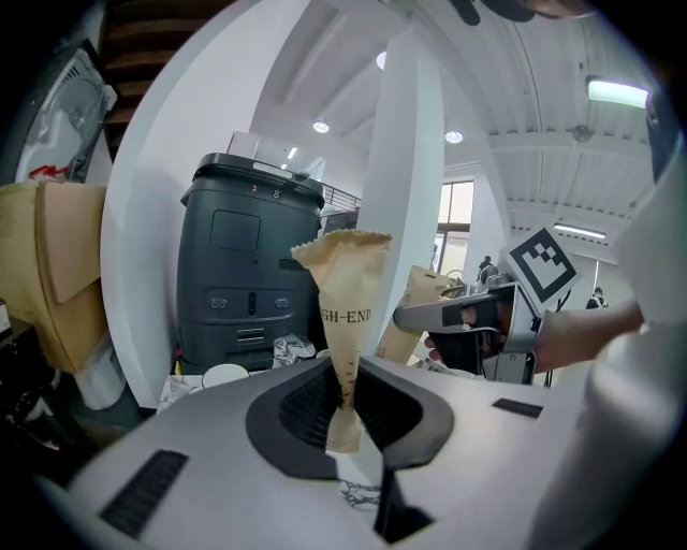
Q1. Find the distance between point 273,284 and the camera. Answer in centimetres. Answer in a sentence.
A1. The camera sees point 273,284 at a depth of 57.1 cm.

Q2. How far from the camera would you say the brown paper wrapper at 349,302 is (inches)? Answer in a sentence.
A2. The brown paper wrapper at 349,302 appears at a camera distance of 3.0 in.

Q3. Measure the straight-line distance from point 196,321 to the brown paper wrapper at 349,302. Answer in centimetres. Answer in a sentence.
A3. The real-world distance between point 196,321 and the brown paper wrapper at 349,302 is approximately 63.5 cm.

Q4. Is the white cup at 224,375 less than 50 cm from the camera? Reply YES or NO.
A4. YES

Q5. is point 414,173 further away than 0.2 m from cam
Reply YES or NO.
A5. YES

